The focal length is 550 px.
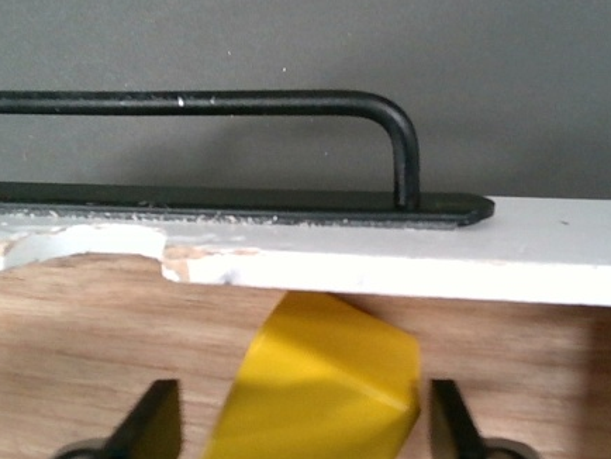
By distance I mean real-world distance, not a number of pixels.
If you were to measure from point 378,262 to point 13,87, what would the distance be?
28.3cm

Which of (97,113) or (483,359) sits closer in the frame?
(97,113)

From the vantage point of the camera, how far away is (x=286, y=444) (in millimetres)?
151

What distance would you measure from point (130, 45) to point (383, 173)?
0.504 ft

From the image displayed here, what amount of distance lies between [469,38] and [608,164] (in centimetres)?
9.6

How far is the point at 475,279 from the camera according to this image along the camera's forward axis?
112mm

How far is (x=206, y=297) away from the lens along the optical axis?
19.6cm

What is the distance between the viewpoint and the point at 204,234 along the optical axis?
13.3cm

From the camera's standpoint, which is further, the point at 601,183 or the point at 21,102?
the point at 601,183

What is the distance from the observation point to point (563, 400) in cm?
18.4

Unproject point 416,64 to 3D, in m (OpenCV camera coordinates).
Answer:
(0.057, -0.085, 0.274)

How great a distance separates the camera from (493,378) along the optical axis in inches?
7.36

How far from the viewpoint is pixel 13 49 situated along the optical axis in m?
0.308

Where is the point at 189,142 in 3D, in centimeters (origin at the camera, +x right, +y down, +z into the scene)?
(-6.4, -4.8, 30.5)

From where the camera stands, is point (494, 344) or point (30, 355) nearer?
point (494, 344)

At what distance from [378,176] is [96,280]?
6.07 inches

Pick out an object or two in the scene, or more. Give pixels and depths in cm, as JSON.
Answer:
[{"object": "yellow block", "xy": [313, 413], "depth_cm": 14.9}]

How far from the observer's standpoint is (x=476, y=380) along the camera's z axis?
18.8cm
